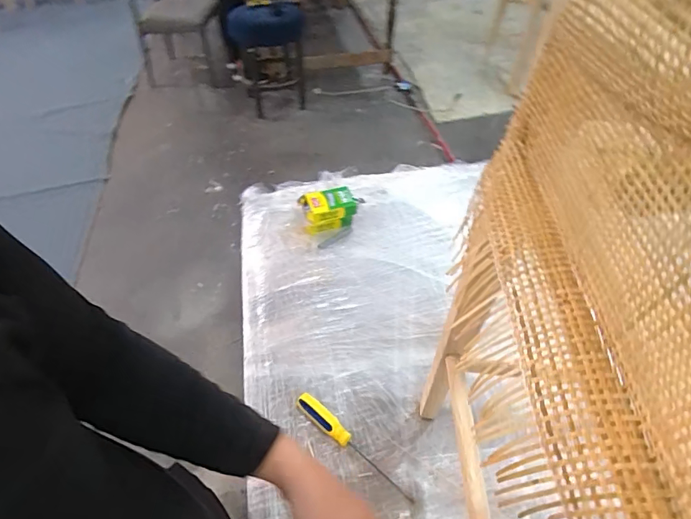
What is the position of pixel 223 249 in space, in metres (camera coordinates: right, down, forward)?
(-0.595, -0.047, 2.145)

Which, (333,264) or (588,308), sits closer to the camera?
(588,308)

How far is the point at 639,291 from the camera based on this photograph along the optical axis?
213 millimetres

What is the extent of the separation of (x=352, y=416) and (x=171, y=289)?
5.032ft

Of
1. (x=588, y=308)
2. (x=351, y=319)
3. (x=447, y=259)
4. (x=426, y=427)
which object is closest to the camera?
(x=588, y=308)

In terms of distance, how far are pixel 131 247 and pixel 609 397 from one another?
2424 mm

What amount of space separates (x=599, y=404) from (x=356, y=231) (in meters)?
0.895

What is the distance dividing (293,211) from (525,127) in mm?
852

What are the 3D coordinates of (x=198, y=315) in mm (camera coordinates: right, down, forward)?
(-652, 247, 1953)

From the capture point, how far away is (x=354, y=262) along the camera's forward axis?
1.038 meters

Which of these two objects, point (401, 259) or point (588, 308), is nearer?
point (588, 308)

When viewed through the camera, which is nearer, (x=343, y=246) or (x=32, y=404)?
(x=32, y=404)

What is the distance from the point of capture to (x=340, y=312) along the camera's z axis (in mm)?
941

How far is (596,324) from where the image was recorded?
9.69 inches

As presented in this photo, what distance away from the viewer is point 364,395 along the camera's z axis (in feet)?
2.703

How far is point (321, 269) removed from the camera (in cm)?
102.2

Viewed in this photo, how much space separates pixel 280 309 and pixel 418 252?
1.158ft

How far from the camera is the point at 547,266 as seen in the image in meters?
0.280

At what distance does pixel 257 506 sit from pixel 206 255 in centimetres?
163.7

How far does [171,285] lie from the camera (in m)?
2.088

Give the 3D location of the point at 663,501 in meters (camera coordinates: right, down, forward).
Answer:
(0.134, 0.102, 0.193)

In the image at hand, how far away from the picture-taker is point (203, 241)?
7.396ft

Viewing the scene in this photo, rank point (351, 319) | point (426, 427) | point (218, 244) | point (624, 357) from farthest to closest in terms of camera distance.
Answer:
1. point (218, 244)
2. point (351, 319)
3. point (426, 427)
4. point (624, 357)
